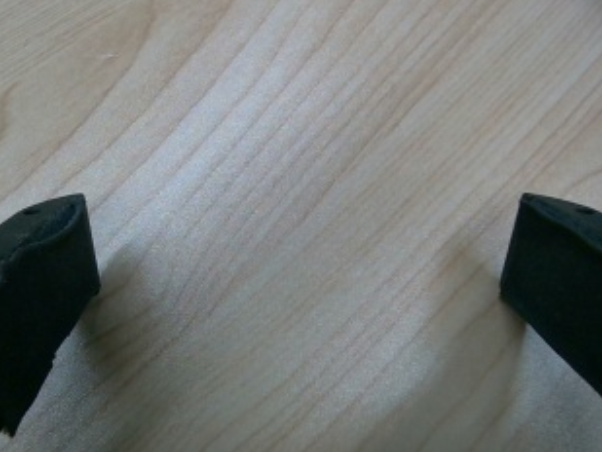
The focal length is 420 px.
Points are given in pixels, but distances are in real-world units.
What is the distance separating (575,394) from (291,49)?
110 millimetres

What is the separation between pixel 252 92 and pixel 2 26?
0.263 feet

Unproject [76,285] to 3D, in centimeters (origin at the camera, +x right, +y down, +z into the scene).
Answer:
(-4.1, 1.1, 7.5)

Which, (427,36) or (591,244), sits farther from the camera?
(427,36)

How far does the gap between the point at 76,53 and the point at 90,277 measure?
2.91 inches

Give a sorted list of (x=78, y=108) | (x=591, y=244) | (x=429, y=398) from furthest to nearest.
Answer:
(x=78, y=108), (x=429, y=398), (x=591, y=244)

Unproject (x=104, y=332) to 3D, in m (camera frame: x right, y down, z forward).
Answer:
(-0.044, 0.024, 0.091)

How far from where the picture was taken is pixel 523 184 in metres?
0.111

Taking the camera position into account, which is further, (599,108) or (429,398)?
(599,108)

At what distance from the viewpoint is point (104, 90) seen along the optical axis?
0.114 m

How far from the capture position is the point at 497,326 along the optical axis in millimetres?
97

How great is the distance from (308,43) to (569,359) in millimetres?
100

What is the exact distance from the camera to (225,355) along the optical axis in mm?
91

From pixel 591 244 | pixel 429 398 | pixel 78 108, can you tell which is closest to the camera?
pixel 591 244

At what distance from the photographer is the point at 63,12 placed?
0.123 metres

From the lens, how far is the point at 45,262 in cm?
6.6

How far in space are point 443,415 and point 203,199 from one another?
0.072 metres

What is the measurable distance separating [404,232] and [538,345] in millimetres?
37

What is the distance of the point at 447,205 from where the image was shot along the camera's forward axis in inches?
4.22

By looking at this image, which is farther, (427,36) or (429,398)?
(427,36)

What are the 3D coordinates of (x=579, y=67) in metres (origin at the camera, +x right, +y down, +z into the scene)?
(0.080, -0.046, 0.127)

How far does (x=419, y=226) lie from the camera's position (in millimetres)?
104

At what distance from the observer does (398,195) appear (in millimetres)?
107
